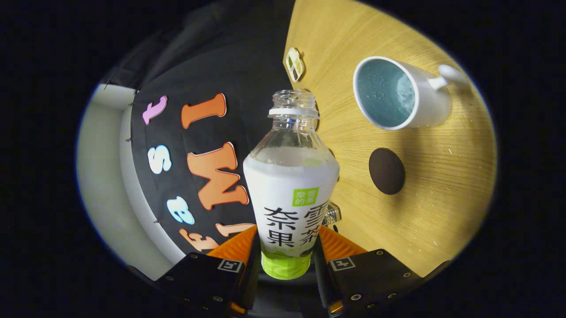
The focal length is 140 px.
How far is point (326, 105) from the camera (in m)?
0.387
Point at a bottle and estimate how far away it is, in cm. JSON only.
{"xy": [292, 168], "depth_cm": 6.9}
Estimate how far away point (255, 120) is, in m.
0.676
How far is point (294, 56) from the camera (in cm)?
37.6
